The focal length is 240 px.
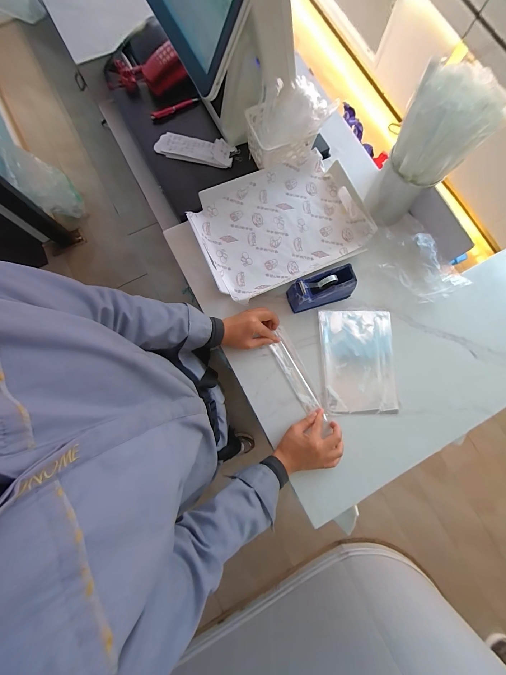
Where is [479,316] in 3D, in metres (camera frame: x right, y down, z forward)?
(0.518, -0.048, 0.553)

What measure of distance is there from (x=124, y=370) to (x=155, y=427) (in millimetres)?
77

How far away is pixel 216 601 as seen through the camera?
1215 millimetres

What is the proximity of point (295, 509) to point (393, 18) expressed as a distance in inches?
117.15

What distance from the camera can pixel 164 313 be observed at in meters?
0.43

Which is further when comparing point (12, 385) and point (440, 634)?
point (440, 634)

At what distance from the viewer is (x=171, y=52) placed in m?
0.57

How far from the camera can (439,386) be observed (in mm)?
535

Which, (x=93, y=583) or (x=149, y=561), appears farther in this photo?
(x=149, y=561)

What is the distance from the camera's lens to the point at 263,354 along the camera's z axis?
534mm

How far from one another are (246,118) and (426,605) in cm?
185.7

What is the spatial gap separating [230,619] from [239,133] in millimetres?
1953

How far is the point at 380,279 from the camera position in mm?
558

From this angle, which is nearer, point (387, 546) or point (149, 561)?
point (149, 561)

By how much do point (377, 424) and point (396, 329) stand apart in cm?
22.1

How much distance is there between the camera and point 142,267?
1623 mm

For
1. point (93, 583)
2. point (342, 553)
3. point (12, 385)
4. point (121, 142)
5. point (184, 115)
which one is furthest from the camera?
point (342, 553)

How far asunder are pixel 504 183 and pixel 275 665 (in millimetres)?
2616

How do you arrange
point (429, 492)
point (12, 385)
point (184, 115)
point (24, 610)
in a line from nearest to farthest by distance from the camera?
point (24, 610) → point (12, 385) → point (184, 115) → point (429, 492)

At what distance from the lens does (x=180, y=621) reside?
0.852ft

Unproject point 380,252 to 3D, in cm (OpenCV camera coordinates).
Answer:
(29.1, -19.4, 55.2)

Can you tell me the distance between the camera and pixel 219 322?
0.49 meters

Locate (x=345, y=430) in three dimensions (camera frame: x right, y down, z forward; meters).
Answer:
(0.198, 0.199, 0.518)
